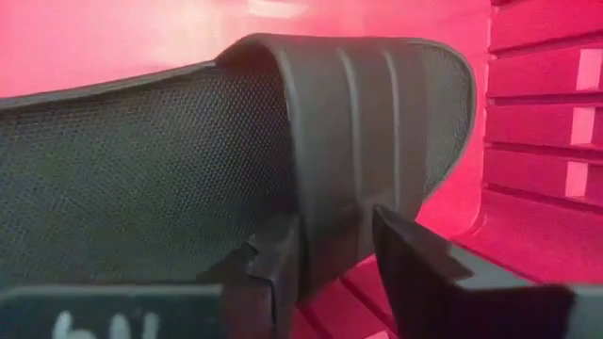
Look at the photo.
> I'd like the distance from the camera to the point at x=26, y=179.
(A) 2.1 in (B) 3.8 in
B
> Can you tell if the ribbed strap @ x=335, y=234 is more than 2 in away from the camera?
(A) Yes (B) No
A
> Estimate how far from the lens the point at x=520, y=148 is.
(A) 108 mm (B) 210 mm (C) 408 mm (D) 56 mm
B
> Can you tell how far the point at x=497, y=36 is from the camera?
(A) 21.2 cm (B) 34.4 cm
A
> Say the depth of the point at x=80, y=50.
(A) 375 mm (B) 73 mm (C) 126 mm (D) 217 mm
C
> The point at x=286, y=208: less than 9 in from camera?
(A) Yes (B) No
A
